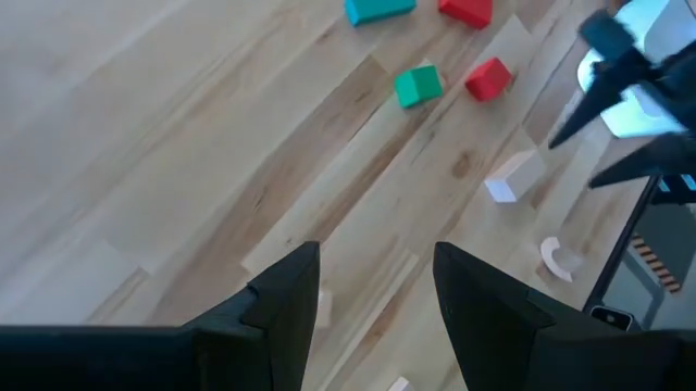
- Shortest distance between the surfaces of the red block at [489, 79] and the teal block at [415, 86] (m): 0.055
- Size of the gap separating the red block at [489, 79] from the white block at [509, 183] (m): 0.068
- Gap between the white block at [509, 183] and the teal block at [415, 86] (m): 0.107
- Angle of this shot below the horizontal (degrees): 69
